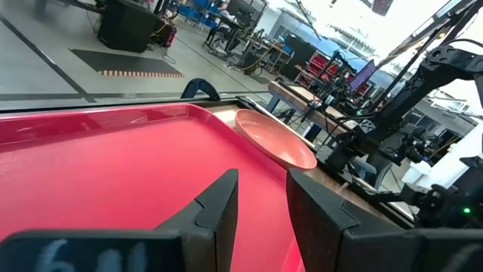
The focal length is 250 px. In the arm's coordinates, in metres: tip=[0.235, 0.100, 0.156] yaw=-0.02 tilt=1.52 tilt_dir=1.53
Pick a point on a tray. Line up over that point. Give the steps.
Tray: pixel (113, 166)
Spot straight below the gripper: below the image
Offset right in the image ≈ -0.105 m
Offset up in the image ≈ 0.169 m
Image right, in the arm's axes = (cos(yaw), sin(yaw)) = (cos(-0.02), sin(-0.02)) = (1.000, -0.020)
Image up, in the arm's axes = (-sin(yaw), cos(yaw)) = (0.020, 1.000)
Move = offset right * image right + offset up * image up = -0.105 * (1.000, -0.020) + 0.169 * (0.020, 1.000) = (-0.102, 0.171) m
Goal = tip + move = (0.235, 0.100) + (-0.102, 0.171) = (0.133, 0.271) m
Length of the move = sqrt((-0.102)^2 + 0.171^2) = 0.199 m
Already lined up (within 0.02 m)? 0.199 >= 0.02, so no
